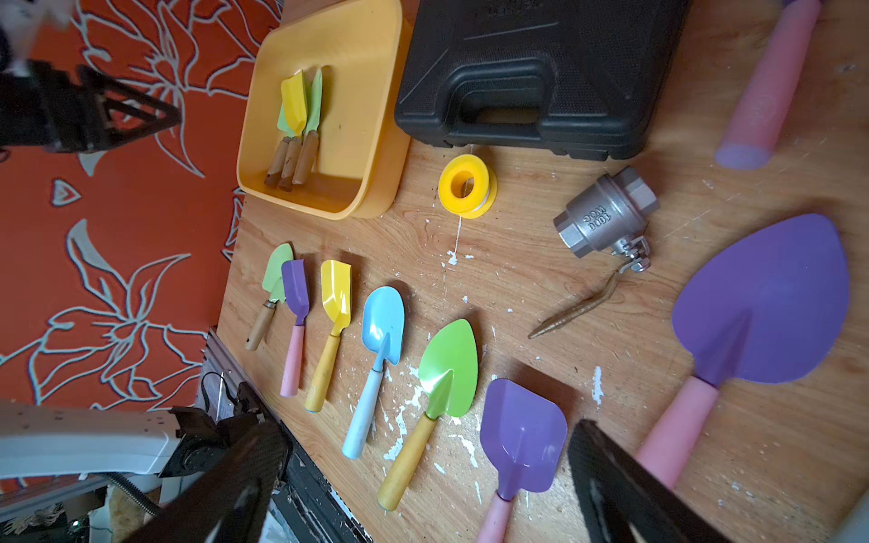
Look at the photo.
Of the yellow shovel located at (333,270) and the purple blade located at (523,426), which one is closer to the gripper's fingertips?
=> The purple blade
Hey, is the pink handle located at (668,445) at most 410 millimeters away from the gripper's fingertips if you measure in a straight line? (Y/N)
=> Y
